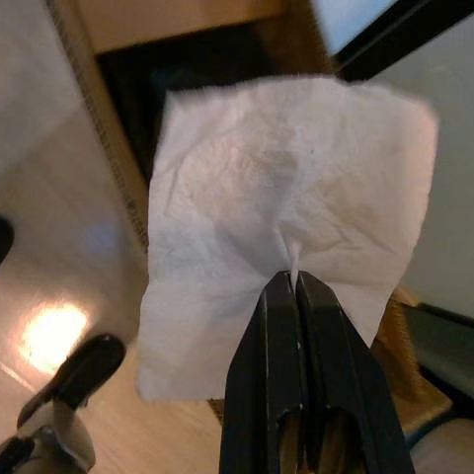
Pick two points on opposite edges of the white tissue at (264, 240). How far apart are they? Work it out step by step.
Real size ≈ 7.9 cm
Edges: (148, 231), (412, 252)
Size in the image = √((412 - 148)² + (252 - 231)²) = 265 px
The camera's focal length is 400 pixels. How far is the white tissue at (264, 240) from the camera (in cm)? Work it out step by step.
Distance from the camera = focal length × real size / size in the image = 400 × 7.9 / 265 = 11.9 cm
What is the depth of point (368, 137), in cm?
11.0
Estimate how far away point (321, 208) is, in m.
0.113
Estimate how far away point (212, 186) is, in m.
0.116
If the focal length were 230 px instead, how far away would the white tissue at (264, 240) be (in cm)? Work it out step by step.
Distance from the camera = focal length × real size / size in the image = 230 × 7.9 / 265 = 6.9 cm
